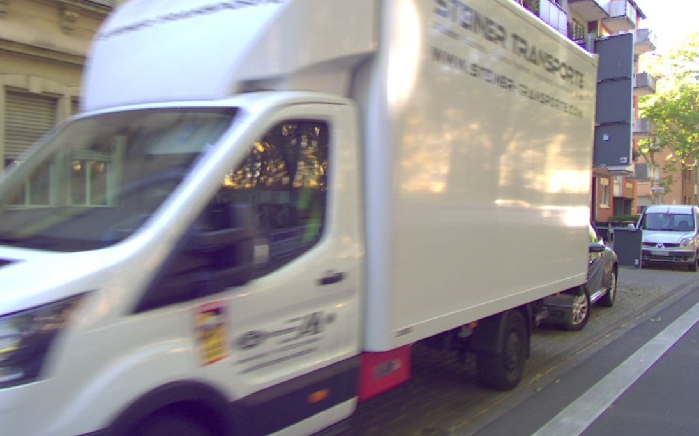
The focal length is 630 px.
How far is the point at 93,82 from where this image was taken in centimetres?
377

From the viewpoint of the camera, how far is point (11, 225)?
2795 millimetres

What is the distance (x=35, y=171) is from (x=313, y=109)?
1646 millimetres

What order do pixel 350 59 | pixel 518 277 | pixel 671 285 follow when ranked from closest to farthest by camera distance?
1. pixel 350 59
2. pixel 518 277
3. pixel 671 285

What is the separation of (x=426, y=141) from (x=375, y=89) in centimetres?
49

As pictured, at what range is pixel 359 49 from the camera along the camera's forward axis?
3.52m

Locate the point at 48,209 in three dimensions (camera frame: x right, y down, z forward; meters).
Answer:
(-1.42, -0.04, 2.86)

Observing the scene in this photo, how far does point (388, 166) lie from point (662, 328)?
6523 millimetres

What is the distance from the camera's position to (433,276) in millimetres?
4143

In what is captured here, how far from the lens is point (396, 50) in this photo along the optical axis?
144 inches

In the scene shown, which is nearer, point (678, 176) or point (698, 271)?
point (698, 271)

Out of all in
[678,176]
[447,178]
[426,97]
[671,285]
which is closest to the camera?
[426,97]

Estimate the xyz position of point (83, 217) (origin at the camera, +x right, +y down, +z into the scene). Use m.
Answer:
(-1.16, 0.00, 2.65)

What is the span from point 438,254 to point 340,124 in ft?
3.84

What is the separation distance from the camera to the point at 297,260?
3110 mm

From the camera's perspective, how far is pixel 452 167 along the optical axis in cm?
431

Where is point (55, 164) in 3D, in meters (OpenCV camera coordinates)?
(-1.68, -0.29, 3.45)

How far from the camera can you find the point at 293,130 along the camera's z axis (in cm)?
322

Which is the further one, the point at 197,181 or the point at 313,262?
the point at 313,262

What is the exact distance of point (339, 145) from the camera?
339 cm

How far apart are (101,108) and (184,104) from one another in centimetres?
79

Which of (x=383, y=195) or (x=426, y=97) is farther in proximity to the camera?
(x=426, y=97)

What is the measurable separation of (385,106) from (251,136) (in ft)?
3.38
